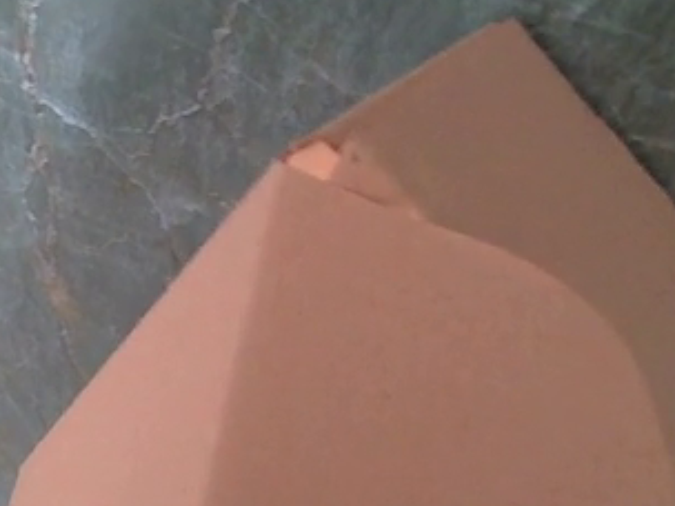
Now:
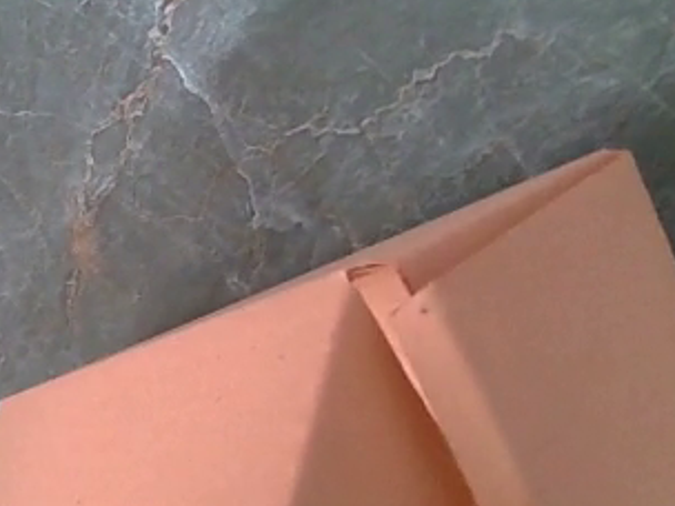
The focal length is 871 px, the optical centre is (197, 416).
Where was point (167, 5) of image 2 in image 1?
[24, 56]
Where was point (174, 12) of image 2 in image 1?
[31, 59]
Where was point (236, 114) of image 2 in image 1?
[109, 130]
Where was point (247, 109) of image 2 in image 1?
[115, 123]
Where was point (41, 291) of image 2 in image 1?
[48, 350]
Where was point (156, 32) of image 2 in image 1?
[26, 83]
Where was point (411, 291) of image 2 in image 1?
moved
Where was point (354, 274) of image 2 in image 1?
moved
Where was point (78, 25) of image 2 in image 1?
out of view
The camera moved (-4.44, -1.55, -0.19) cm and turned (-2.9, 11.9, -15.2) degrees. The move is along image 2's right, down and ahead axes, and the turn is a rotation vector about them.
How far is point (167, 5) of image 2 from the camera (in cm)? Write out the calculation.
In image 1: (24, 56)
Lens distortion: small
Corrected for the turn = (24, 56) rotated by (2.9, -11.9, 15.2) degrees = (-61, -79)
Parallax in x = -61 - 167 = -228 px
Pixels from centre = -61 - 197 = -258 px
Depth = (focal length × move right - pixels from centre × move ahead) / parallax = (871 × (-4.44) - (-258) × (-0.19)) / (-228) = (-3867.24 - 49.02) / (-228) = -3916.26 / (-228) = 17.2 cm
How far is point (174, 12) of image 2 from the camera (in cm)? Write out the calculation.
In image 1: (31, 59)
Lens distortion: small
Corrected for the turn = (31, 59) rotated by (2.9, -11.9, 15.2) degrees = (-55, -73)
Parallax in x = -55 - 174 = -229 px
Pixels from centre = -55 - 197 = -252 px
Depth = (focal length × move right - pixels from centre × move ahead) / parallax = (871 × (-4.44) - (-252) × (-0.19)) / (-229) = (-3867.24 - 47.88) / (-229) = -3915.12 / (-229) = 17.1 cm
